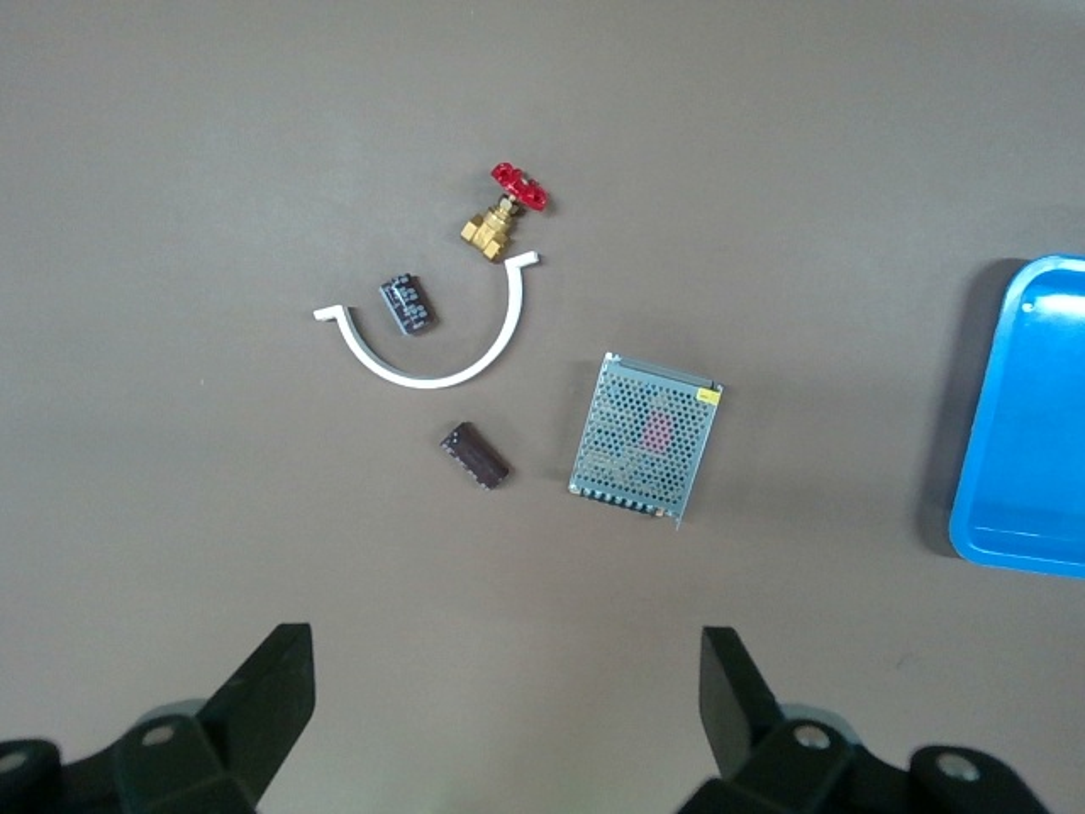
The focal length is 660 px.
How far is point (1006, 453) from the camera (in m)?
0.574
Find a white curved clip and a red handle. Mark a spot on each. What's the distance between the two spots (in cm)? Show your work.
White curved clip: pixel (336, 312), depth ~ 56.5 cm
Red handle: pixel (511, 177), depth ~ 52.4 cm
Offset in the image plane ~ 18.4 cm
Depth offset = 56.5 - 52.4 = 4.1 cm
Straight-line distance = sqrt(offset in the image plane**2 + depth offset**2) = sqrt(18.4**2 + 4.1**2) = 18.9 cm
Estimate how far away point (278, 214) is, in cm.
57.5
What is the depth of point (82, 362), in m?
0.607
